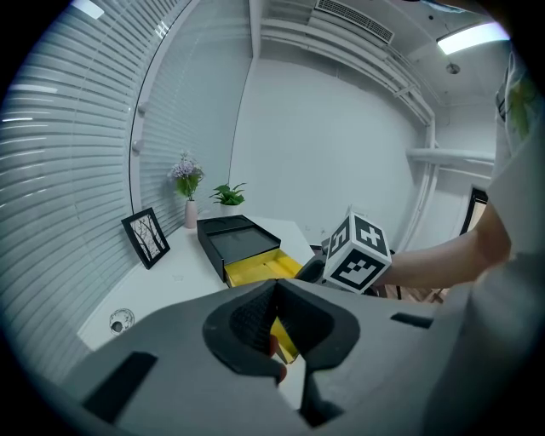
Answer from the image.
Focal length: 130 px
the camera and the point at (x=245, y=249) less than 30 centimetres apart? No.
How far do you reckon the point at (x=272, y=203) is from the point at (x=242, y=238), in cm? 125.2 centimetres.
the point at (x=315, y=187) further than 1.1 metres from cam Yes.
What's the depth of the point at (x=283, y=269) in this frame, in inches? 15.6 inches.
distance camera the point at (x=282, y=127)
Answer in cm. 135.5 centimetres.
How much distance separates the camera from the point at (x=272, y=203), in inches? 65.0 inches.
